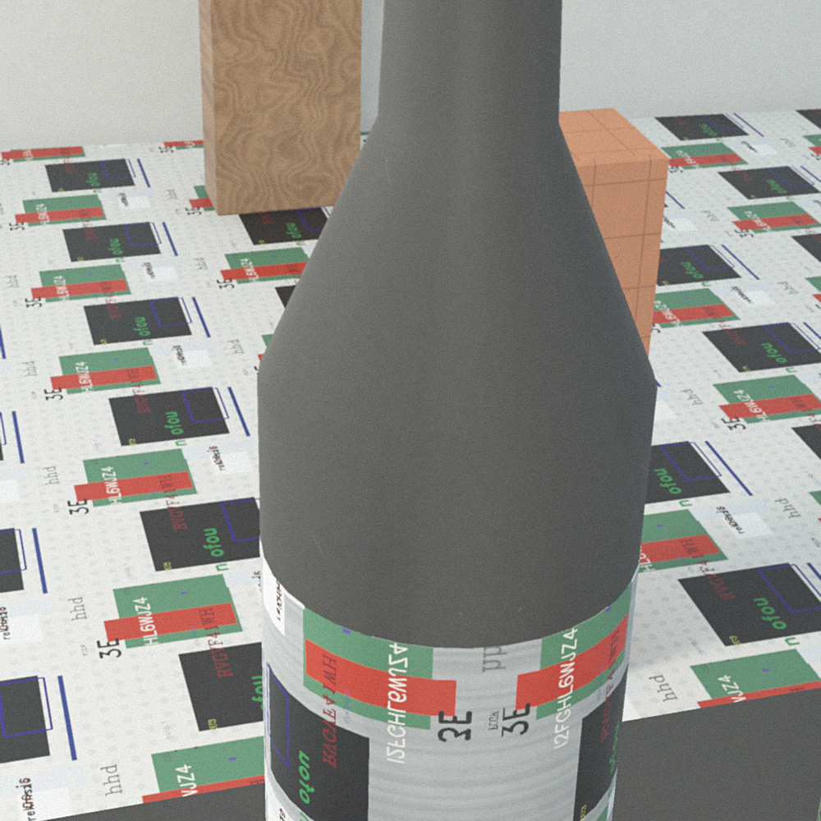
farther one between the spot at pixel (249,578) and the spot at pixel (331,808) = spot at pixel (249,578)
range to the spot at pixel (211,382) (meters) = 2.41
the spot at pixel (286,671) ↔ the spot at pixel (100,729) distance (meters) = 1.48
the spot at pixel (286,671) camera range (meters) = 0.34
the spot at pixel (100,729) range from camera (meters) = 1.77
